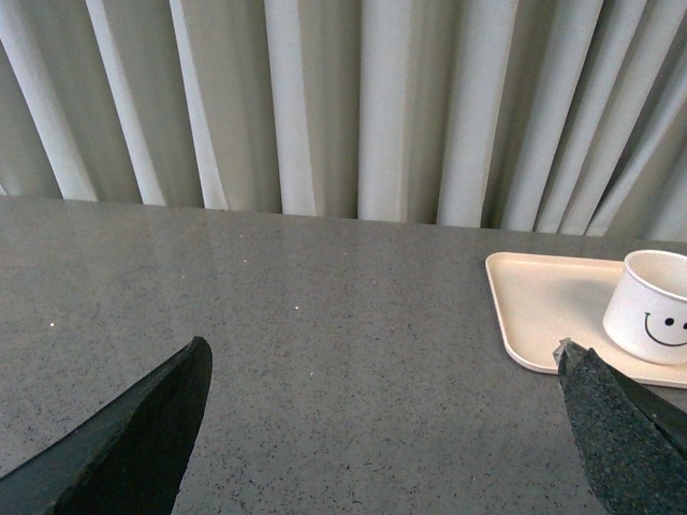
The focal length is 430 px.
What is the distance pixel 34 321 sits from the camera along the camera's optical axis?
48.1cm

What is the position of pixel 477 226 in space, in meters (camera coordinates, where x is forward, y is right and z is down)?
(0.701, 0.220, -0.061)

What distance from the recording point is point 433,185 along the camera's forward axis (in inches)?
27.44

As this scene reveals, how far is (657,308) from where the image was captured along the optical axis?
1.282ft

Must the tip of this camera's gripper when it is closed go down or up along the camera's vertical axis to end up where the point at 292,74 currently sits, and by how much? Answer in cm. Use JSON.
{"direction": "up", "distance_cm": 27.9}

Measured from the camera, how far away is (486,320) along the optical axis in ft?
1.603

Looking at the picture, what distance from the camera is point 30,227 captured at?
68.2 centimetres

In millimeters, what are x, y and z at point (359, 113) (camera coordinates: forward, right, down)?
(631, 24, -223)

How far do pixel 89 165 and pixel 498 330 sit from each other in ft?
2.333

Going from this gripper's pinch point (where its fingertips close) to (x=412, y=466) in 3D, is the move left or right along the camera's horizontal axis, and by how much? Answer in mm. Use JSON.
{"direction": "right", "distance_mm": 46}

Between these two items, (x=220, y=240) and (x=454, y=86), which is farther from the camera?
(x=220, y=240)

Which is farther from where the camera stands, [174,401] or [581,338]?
[581,338]

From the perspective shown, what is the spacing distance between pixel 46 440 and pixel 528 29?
2.270 ft

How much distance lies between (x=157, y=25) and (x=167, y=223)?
289mm

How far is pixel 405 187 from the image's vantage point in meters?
0.678

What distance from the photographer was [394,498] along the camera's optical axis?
12.26 inches

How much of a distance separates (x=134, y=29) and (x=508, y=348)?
63.4cm

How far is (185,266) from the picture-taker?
1.911 feet

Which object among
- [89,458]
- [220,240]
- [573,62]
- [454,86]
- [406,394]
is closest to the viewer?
[89,458]

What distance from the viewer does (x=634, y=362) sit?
1.411 feet

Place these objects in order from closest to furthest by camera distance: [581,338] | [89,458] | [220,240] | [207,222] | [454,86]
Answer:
[89,458], [581,338], [454,86], [220,240], [207,222]

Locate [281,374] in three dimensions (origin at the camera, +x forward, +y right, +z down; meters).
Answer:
(0.414, -0.059, 0.107)

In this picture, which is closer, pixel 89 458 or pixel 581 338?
pixel 89 458

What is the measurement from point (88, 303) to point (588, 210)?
710 mm

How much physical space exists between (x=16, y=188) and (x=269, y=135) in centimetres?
49.8

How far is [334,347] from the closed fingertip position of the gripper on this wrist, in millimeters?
354

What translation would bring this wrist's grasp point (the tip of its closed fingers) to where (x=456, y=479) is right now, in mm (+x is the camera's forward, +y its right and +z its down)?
(223, 78, 143)
